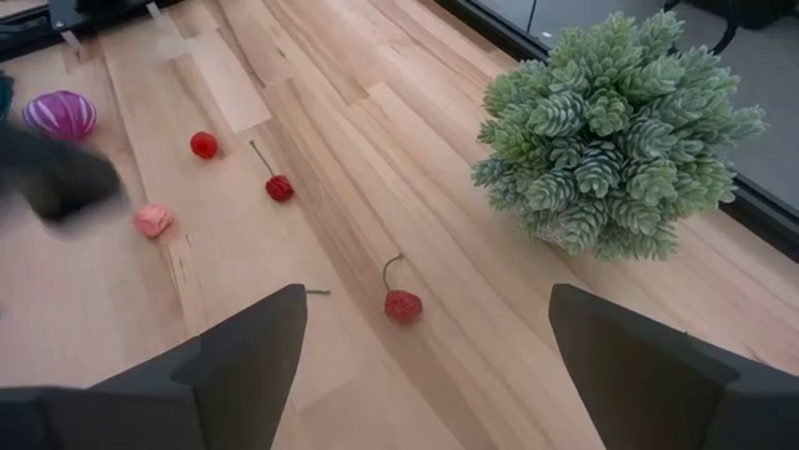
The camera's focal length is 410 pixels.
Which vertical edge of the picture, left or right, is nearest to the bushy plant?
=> right
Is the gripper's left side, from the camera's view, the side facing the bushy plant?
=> no
